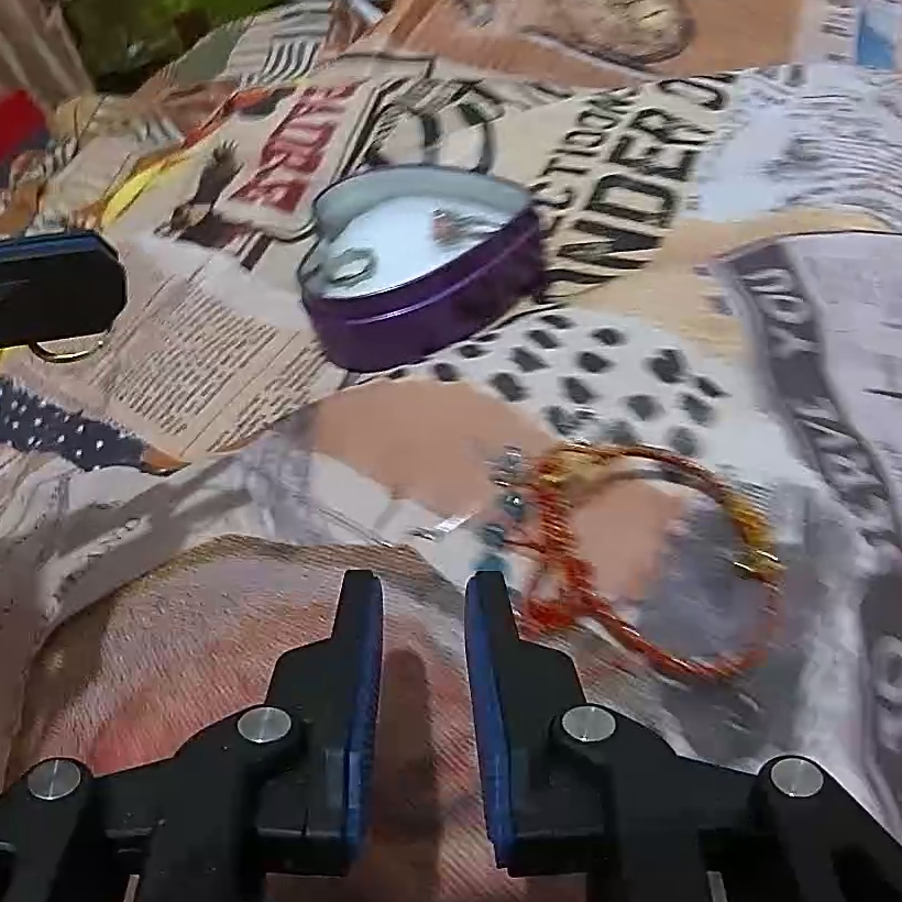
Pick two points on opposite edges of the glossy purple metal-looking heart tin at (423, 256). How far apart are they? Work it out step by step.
Physical size ≈ 9.6 cm
Opposite edges: (301, 293), (538, 222)
Apparent size = √((538 − 301)² + (293 − 222)²) = 247 px
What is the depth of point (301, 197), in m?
0.347
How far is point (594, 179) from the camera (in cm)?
30.0
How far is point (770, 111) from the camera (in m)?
0.318
